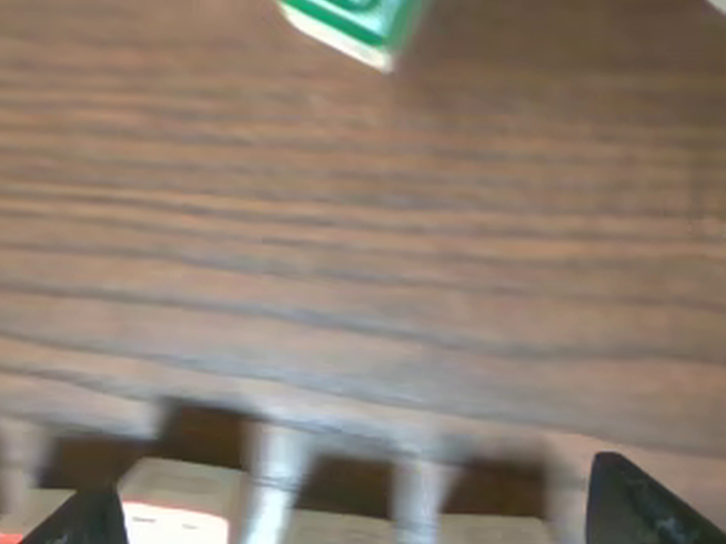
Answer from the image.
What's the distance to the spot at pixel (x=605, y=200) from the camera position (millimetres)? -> 216
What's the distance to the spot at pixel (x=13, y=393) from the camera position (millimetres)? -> 228
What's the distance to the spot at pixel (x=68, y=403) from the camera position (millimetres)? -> 228
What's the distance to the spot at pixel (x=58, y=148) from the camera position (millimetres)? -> 220
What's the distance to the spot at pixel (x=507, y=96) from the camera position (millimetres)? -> 214
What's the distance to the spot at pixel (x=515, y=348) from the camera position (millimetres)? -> 221
